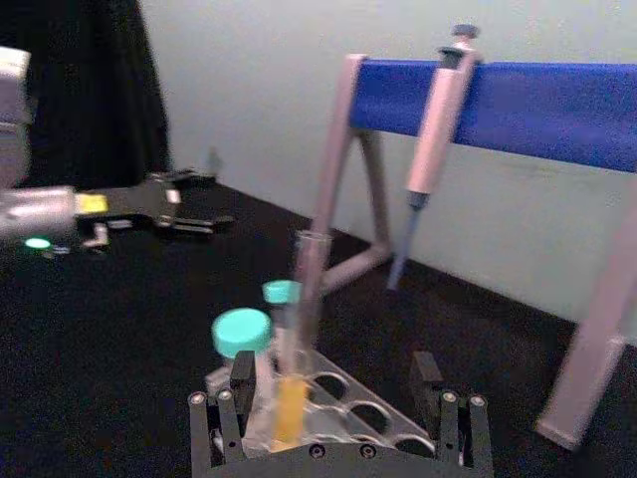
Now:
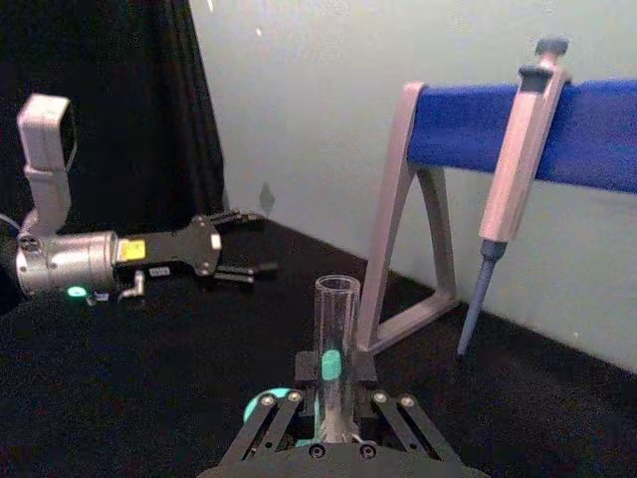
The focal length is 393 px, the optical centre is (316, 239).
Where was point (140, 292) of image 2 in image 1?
[104, 242]
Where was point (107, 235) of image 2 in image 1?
[68, 189]
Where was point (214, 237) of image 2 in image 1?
[172, 192]
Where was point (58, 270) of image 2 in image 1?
[18, 222]
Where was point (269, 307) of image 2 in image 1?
[221, 260]
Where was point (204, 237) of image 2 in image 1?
[162, 192]
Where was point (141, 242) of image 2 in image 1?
[100, 196]
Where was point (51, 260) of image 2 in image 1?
[11, 212]
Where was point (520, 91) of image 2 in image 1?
[440, 66]
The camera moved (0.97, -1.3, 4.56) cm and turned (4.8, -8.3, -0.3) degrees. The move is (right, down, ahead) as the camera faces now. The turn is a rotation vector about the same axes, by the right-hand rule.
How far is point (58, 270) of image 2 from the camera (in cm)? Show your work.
Match in image 1: (18, 222)
Lens distortion: small
With the camera's turn undone = (18, 222) rotated by (-4.8, 8.3, 0.3) degrees = (99, 254)
Disparity in x = 99 − 58 = 41 px
Pixels from centre = 99 − 316 = -217 px
Depth = (focal length × move right − pixels from centre × move ahead) / disparity = (393 × 0.97 − (-217) × 4.56) / 41 = (381.21 − (-989.52)) / 41 = 1370.73 / 41 = 33.4 cm
